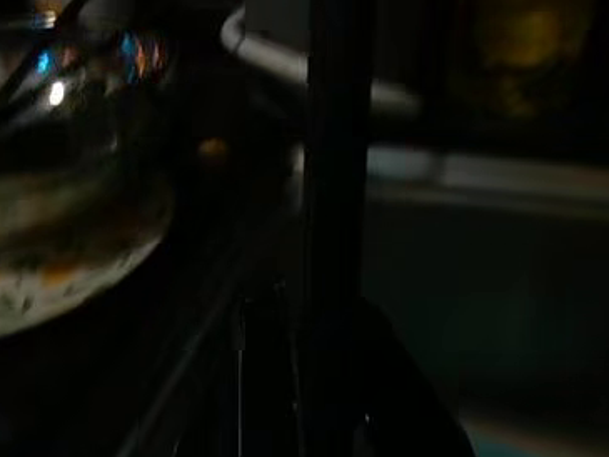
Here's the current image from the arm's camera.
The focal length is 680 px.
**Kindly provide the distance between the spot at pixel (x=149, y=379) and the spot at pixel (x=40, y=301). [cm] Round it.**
5cm.

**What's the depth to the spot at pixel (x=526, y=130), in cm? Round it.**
41cm.

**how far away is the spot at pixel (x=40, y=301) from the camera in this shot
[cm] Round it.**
25cm.

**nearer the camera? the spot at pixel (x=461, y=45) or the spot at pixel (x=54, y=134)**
The spot at pixel (x=54, y=134).

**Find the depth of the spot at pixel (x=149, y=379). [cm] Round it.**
25cm.

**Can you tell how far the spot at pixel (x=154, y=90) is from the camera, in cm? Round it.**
27cm.

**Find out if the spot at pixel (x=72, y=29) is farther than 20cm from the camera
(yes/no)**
Yes.

